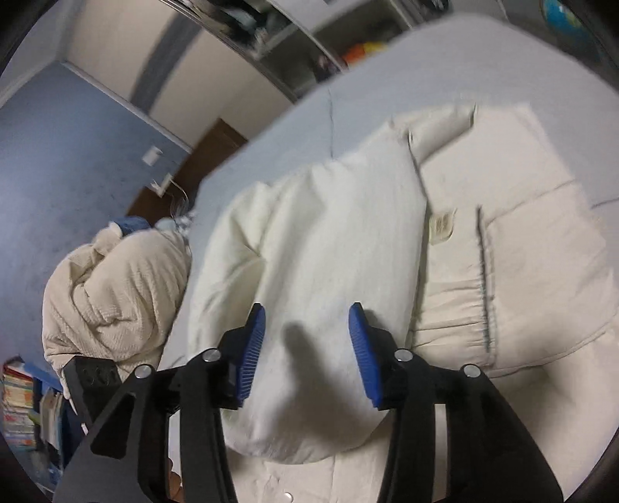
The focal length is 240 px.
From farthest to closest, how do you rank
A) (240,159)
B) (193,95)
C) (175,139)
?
(175,139), (193,95), (240,159)

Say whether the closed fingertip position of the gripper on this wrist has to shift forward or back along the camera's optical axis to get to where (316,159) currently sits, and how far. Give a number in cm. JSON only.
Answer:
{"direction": "forward", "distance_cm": 36.0}

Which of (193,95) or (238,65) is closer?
(238,65)

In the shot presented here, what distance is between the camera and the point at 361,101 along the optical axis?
0.481 m

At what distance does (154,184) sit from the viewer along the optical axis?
132.6 centimetres

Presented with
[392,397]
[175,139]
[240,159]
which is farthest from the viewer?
[175,139]

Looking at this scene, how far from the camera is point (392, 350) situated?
3.12 inches

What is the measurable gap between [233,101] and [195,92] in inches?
11.66

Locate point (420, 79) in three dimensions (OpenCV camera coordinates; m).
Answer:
(0.242, -0.369, 0.370)

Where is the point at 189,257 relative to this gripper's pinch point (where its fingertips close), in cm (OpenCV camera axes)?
(-48.3, -1.3, 76.2)

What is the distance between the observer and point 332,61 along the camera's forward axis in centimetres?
108.9

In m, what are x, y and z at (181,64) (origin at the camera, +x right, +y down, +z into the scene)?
(-0.817, -1.214, 1.023)

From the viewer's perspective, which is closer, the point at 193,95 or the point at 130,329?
the point at 130,329

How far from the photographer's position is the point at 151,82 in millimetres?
1116

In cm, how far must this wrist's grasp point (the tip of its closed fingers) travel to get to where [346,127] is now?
46.9

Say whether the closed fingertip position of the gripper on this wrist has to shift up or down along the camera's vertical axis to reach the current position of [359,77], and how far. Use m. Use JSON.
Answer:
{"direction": "up", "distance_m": 0.550}

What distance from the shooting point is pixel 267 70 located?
1147 millimetres

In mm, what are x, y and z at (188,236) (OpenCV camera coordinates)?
(-568, -68, 1045)

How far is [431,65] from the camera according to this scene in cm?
36.4

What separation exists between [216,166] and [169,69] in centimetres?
88.7

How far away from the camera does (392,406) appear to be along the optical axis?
60mm

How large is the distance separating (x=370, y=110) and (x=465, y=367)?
0.517 meters

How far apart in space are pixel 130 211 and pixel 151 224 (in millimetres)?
175

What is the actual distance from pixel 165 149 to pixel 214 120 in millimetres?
490

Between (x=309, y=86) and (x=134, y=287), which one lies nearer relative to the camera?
(x=134, y=287)

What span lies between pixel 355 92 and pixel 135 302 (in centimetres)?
89.6

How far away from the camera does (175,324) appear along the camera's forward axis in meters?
0.668
